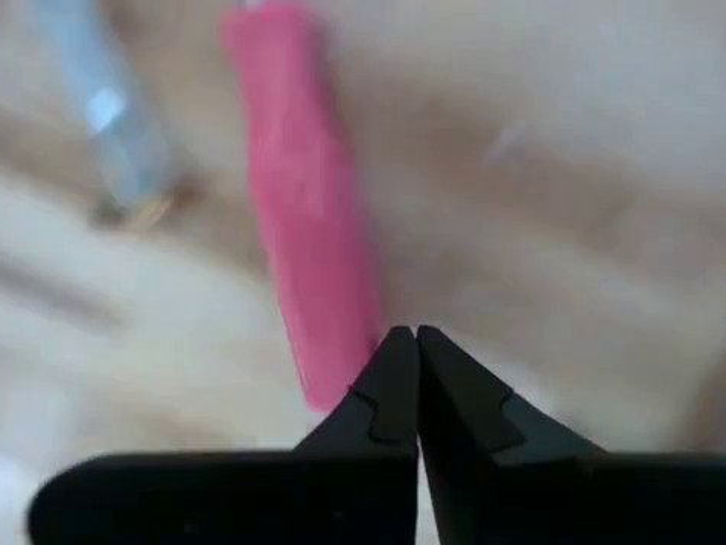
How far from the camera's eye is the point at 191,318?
128mm

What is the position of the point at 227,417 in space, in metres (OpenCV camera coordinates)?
(-0.037, 0.040, 0.134)

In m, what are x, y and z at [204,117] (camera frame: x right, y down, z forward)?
(-0.036, -0.035, 0.113)

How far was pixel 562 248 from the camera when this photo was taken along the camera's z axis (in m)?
0.108

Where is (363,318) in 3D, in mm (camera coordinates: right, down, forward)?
(0, 11, 118)

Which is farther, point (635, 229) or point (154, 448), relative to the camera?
point (154, 448)

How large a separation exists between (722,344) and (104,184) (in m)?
0.150

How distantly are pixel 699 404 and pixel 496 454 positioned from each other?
3.23 inches

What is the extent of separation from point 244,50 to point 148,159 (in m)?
0.035

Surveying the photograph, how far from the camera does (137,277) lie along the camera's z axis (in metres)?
0.128

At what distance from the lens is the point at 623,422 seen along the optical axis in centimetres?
11.7

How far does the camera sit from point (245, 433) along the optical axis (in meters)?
0.134

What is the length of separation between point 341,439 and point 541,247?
0.226 ft

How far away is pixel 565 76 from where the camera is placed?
3.84 inches

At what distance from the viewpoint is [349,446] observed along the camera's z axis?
59mm

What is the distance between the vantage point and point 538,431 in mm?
63

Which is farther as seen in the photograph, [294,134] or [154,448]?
[154,448]

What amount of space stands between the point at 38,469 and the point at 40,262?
0.068 m

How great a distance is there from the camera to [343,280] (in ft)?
0.380
